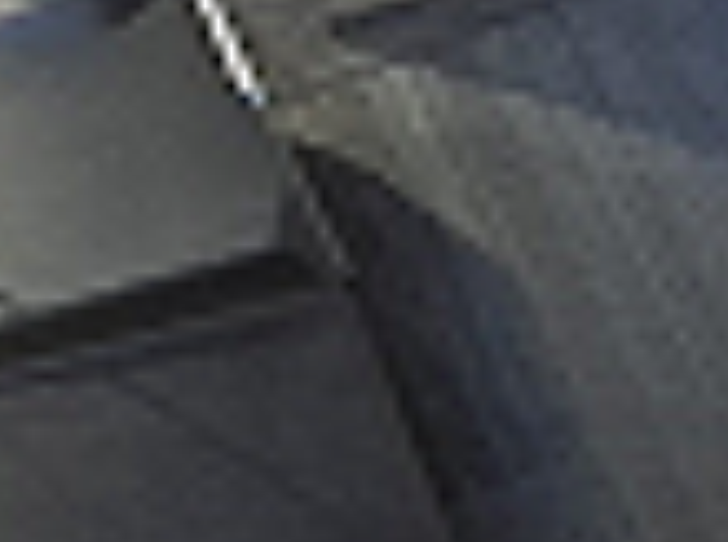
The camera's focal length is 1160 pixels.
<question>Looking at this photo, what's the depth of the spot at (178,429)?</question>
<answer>53 cm</answer>
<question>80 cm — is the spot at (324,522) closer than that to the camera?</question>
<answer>yes</answer>
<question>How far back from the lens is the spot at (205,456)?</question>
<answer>53 cm</answer>
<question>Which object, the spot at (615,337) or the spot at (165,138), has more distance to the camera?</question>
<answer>the spot at (615,337)</answer>
